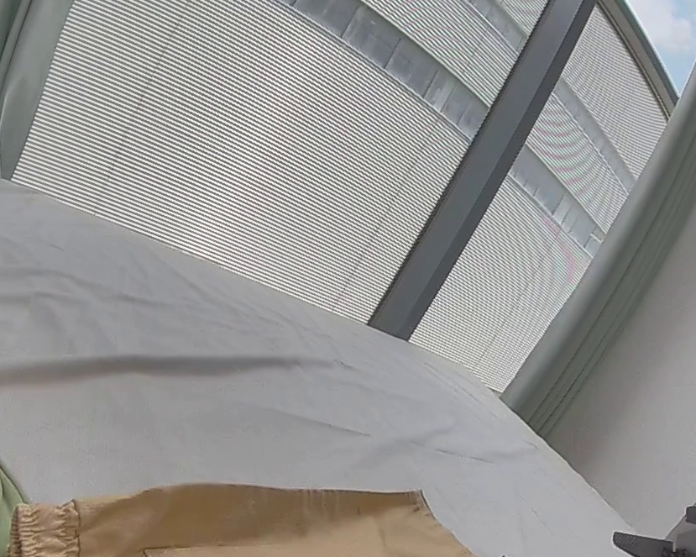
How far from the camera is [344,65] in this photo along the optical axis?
48.31 inches

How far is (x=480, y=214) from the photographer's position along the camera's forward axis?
150.7cm

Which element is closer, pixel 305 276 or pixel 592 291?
pixel 305 276

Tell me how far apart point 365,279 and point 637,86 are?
150.7 centimetres

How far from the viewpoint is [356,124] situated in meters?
1.310

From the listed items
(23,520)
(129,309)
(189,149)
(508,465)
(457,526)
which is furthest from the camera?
(189,149)

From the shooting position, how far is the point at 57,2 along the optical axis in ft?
2.507

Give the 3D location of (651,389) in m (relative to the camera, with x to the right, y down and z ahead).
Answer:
(1.406, 0.448, 1.758)

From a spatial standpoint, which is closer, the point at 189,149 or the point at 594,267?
the point at 189,149

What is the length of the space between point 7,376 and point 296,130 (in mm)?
1060

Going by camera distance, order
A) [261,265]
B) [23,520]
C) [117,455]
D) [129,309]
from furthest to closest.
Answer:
[261,265] > [129,309] > [117,455] > [23,520]

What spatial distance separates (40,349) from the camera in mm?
376

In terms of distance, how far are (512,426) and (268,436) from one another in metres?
0.999

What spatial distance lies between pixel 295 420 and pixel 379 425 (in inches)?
7.85

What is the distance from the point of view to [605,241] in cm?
177.7

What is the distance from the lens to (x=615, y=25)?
158.4 centimetres

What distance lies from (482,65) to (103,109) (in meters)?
1.202

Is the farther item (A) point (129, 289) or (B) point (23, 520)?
(A) point (129, 289)

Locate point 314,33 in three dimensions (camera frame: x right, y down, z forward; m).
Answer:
(-0.076, -0.685, 1.152)

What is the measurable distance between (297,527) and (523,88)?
5.176 feet

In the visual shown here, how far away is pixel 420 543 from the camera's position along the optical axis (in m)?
0.435

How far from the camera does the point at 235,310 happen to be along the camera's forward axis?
33.83 inches

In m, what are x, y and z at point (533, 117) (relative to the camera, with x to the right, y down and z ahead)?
(0.646, -0.567, 1.461)
